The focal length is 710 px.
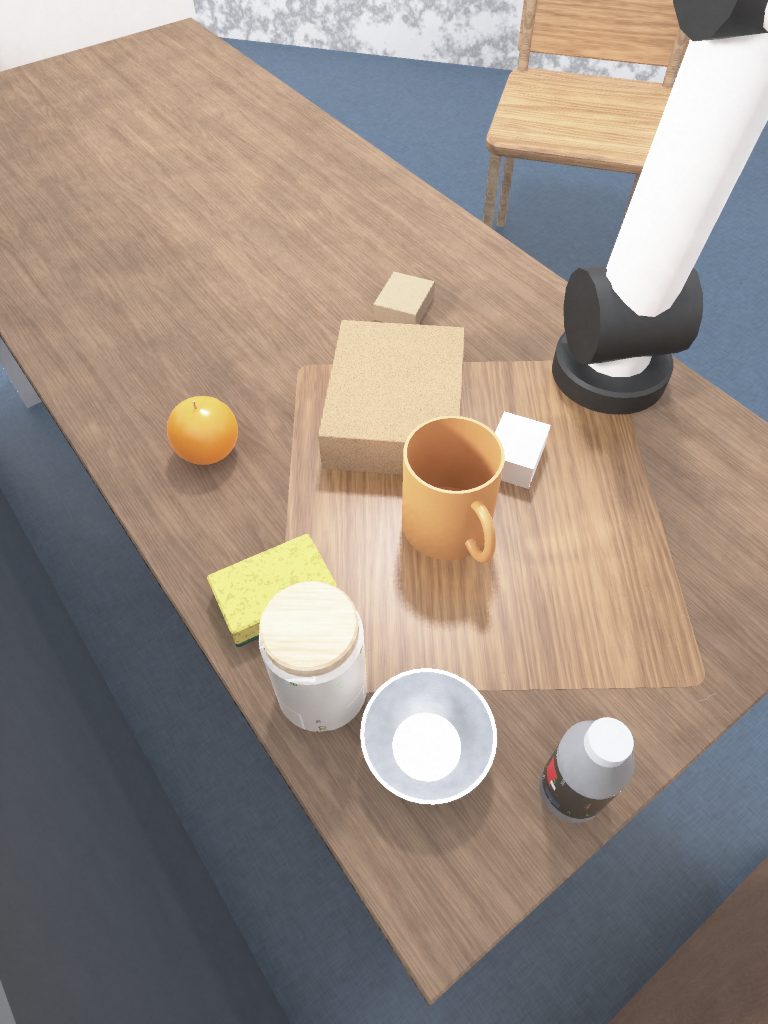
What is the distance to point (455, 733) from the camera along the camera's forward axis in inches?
23.89

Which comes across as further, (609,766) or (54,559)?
(54,559)

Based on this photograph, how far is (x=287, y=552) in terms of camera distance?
2.231ft

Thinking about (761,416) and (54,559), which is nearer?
(54,559)

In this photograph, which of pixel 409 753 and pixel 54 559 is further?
pixel 54 559

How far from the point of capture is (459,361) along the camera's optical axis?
0.80 metres

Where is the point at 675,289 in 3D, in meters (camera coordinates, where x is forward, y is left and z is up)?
(0.708, -0.289, 0.220)

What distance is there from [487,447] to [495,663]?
0.659 ft

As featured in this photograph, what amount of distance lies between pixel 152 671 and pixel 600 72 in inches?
111.38

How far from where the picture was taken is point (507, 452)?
0.75 meters

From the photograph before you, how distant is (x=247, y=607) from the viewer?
2.121 feet

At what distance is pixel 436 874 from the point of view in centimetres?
54.8

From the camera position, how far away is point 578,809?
21.10 inches

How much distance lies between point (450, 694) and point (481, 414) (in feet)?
1.14

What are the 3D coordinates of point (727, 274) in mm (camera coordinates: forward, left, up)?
(2141, -1029, 711)

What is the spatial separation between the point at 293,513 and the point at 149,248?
1.702 feet

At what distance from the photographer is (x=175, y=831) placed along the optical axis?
1.12 meters

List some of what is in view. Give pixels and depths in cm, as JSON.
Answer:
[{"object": "block", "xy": [521, 447], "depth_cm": 75.1}, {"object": "sponge", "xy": [262, 582], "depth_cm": 66.1}]
